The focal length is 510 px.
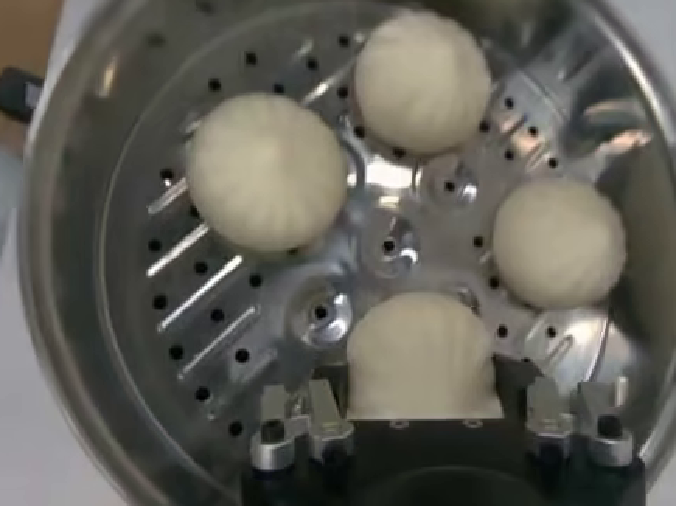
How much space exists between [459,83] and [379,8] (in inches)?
3.30

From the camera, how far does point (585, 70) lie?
0.868 feet

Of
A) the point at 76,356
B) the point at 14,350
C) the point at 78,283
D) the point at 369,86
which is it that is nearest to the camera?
the point at 76,356

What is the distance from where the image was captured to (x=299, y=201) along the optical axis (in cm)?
23.6

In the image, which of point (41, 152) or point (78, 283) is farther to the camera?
point (78, 283)

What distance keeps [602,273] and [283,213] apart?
16.1 cm

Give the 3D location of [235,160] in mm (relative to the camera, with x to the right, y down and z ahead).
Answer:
(-44, -40, 230)

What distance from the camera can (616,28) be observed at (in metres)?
0.246

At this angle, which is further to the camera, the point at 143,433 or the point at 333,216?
the point at 333,216

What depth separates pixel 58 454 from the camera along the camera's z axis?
1.235ft

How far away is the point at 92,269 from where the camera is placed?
9.34 inches

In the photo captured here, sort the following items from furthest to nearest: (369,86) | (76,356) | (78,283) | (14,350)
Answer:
(14,350), (369,86), (78,283), (76,356)

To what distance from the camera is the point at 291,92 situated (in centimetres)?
28.6

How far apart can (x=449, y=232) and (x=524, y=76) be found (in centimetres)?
10.3

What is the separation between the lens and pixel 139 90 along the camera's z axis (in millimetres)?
254

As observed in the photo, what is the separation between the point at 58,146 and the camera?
20.0 cm

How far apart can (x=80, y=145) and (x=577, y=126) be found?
0.249 metres

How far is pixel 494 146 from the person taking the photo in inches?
11.26

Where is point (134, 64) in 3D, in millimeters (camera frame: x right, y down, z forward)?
(-88, -83, 235)

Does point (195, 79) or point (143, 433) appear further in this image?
point (195, 79)

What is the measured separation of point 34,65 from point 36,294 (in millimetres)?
1179

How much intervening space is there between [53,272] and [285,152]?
10.0cm

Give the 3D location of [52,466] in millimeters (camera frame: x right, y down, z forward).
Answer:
(-195, 147, 374)
